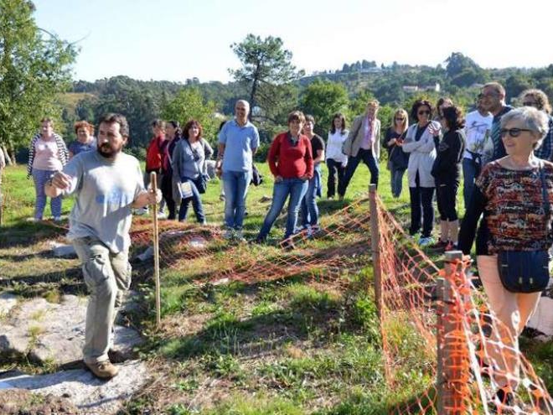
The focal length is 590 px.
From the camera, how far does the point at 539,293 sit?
134 inches

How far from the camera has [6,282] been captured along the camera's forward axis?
692cm

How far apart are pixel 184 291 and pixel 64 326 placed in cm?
117

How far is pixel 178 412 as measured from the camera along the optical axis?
376cm

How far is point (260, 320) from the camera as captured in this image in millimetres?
5146

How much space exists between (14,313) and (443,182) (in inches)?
186

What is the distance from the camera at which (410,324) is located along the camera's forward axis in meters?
4.67

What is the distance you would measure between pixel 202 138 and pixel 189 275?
331 cm

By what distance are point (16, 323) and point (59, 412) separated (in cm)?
208

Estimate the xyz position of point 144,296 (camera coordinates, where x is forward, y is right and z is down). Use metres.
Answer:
(6.07, -1.36, 0.91)

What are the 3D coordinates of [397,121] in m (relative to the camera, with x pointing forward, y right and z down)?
(9.56, 1.96, -1.39)

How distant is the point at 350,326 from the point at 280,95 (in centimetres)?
6547

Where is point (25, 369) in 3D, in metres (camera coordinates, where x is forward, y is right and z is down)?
(4.90, -2.08, 1.34)

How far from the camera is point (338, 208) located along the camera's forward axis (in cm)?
1023

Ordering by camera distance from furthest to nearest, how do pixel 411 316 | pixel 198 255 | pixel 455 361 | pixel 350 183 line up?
pixel 350 183 → pixel 198 255 → pixel 411 316 → pixel 455 361

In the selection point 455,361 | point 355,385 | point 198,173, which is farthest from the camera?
point 198,173

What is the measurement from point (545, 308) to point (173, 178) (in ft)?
19.3

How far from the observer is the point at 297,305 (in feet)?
17.5

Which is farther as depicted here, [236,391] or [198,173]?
[198,173]

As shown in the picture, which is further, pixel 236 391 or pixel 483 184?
pixel 236 391

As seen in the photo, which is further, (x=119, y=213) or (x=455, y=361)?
(x=119, y=213)

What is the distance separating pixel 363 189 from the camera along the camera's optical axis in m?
13.3

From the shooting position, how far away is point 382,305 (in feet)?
15.8
